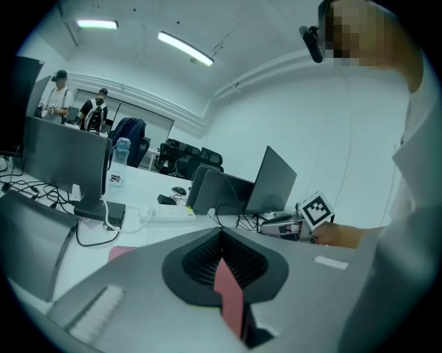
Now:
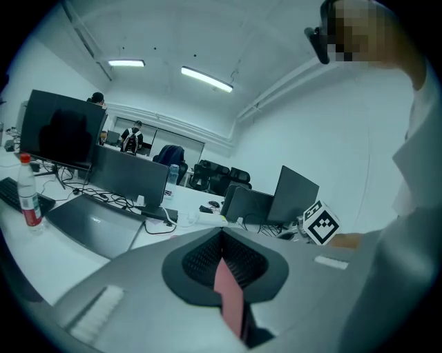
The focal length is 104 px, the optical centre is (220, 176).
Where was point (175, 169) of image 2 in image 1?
[123, 145]
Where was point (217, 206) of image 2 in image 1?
[184, 193]
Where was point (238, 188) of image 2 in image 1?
[210, 171]
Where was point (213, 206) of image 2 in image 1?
[178, 193]
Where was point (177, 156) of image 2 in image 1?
[136, 131]
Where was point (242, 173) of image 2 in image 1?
[213, 154]
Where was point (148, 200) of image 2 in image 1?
[85, 190]
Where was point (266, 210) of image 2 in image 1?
[244, 199]
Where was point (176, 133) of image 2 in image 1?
[142, 108]
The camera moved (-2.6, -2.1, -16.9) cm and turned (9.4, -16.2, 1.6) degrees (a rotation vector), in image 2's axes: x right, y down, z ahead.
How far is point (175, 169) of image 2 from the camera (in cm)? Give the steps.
Match in image 1: (123, 145)
Lens distortion: too large to triangulate
Depth by eye ≈ 68.5 cm
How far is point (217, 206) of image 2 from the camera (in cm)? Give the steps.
Match in image 1: (184, 193)
Lens distortion: small
With the camera's turn undone = (184, 193) rotated by (-9.4, 16.2, -1.6) degrees = (215, 210)
Shift in y = 210 - 206 = 4 px, too small to triangulate
Depth by eye ≈ 88.1 cm
